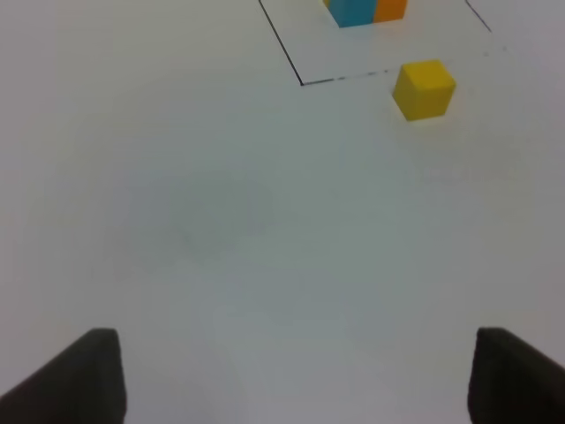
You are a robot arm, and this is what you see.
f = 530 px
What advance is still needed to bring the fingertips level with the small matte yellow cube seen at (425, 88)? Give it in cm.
39.4
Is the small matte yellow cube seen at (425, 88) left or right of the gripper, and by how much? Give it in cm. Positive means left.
-12.4
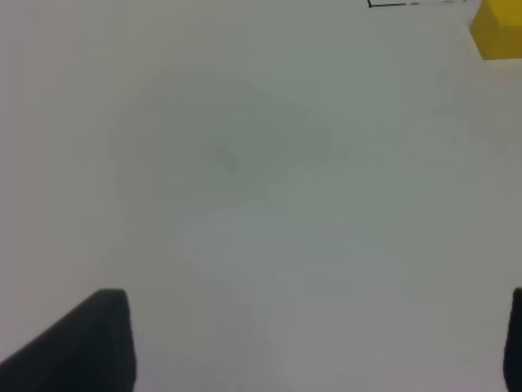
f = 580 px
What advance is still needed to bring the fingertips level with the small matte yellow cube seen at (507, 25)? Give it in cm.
38.2
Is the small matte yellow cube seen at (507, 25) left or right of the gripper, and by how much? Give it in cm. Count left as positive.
-16.0
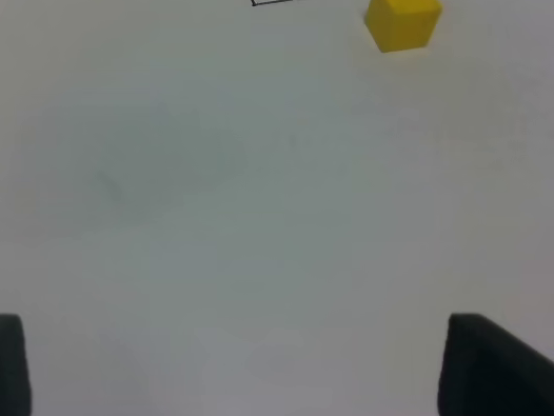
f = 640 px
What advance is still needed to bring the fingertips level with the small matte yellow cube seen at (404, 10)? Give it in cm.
39.0
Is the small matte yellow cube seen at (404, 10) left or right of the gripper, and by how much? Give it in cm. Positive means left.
-13.5
